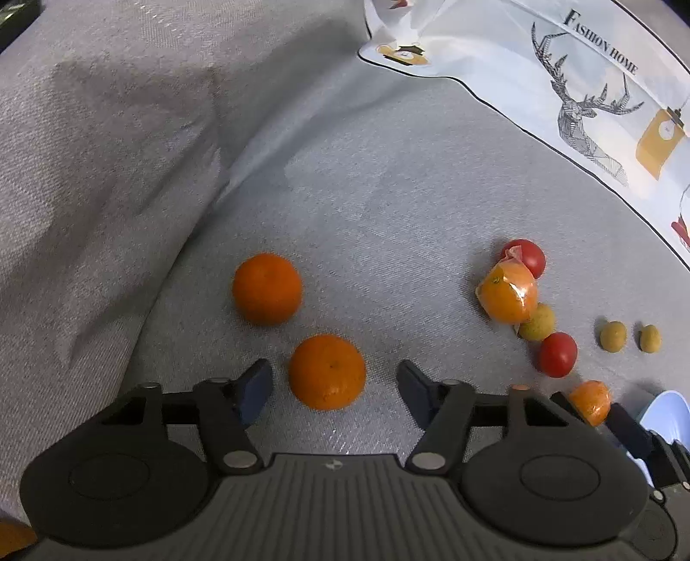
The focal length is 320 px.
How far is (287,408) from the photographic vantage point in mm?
171

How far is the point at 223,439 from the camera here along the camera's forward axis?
67 mm

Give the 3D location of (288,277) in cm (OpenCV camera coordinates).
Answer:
(-2.6, -0.7, 17.2)

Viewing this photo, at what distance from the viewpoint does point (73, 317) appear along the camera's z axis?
4.16 inches

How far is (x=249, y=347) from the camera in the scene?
0.18m

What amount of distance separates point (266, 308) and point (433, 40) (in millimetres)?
408

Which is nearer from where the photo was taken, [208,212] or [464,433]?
[464,433]

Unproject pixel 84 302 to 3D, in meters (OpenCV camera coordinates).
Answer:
(-0.113, 0.006, 0.111)

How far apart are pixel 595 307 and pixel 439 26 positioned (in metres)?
0.39

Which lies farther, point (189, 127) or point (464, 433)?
point (189, 127)

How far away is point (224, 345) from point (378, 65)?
0.31 meters

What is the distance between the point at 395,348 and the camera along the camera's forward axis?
188 millimetres

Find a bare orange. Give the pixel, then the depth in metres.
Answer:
(327, 372), 0.145 metres

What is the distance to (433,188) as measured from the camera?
22.7cm

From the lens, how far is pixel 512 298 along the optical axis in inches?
6.73

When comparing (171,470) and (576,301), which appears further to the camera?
(576,301)

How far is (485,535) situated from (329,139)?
0.835 ft

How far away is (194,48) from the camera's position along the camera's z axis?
0.10m
